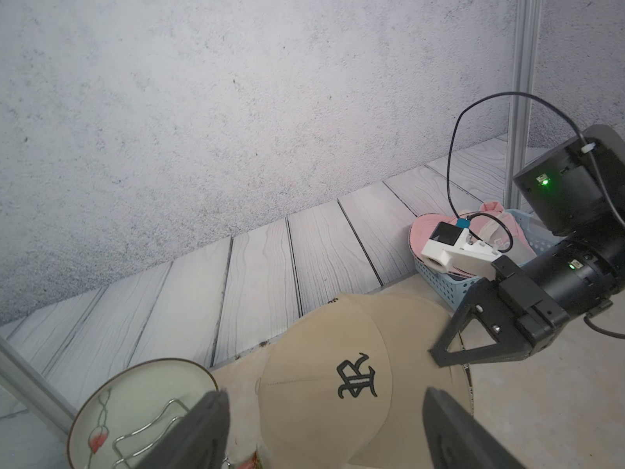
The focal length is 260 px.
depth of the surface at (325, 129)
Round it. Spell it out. fifty-four centimetres
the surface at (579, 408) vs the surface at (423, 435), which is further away the surface at (579, 408)
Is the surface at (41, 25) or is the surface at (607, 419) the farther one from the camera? the surface at (41, 25)
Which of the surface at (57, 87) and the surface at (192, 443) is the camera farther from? the surface at (57, 87)
